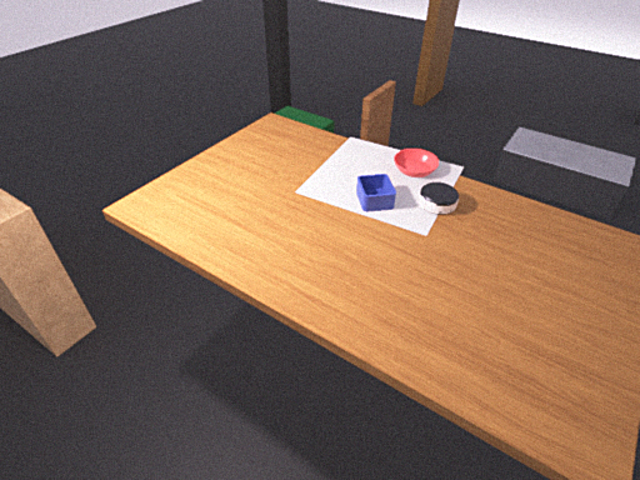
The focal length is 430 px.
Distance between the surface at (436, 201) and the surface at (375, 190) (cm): 15.0
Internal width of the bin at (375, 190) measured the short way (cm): 6.4
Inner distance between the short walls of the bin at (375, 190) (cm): 7.4
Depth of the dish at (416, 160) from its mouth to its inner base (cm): 2.3
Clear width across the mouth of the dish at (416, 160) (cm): 10.5
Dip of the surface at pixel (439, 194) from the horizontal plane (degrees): 1
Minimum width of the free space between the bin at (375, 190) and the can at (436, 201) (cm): 5.8
